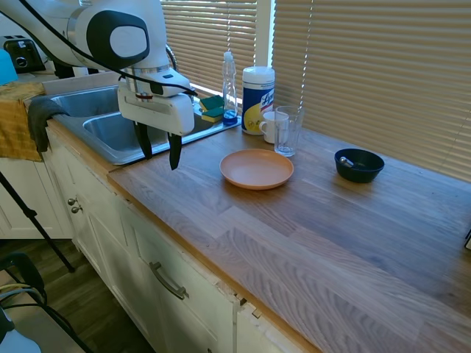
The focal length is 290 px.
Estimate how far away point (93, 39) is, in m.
0.42
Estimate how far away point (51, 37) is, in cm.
46.3
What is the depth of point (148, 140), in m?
0.68
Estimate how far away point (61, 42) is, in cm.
45.7
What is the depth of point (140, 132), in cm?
65.8
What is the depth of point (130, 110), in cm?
63.3
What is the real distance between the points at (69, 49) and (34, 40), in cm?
7.6
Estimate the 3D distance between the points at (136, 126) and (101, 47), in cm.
24.3
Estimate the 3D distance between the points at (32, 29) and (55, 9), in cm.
4.8
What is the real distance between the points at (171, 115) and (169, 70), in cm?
8.9
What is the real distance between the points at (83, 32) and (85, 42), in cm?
1.3
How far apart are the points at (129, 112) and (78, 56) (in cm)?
18.6
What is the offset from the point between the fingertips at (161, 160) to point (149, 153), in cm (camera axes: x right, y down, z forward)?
-3.3, -1.8, 1.4
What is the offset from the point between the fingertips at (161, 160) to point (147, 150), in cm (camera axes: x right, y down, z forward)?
-3.5, -2.5, 0.7
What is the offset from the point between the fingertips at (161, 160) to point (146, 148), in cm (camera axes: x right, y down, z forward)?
-3.6, -2.8, 0.4
